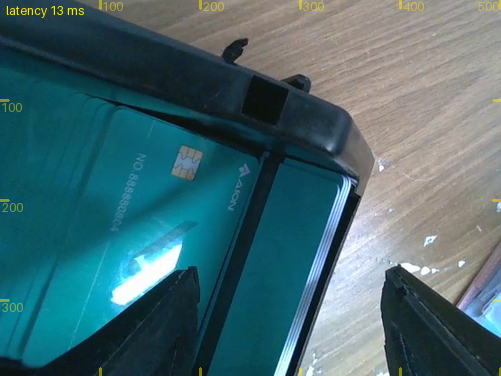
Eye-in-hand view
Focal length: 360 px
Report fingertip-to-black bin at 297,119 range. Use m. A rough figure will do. The straight-line distance between the gripper tips and the black bin at 297,119 is 0.05 metres.
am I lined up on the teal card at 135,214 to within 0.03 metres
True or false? False
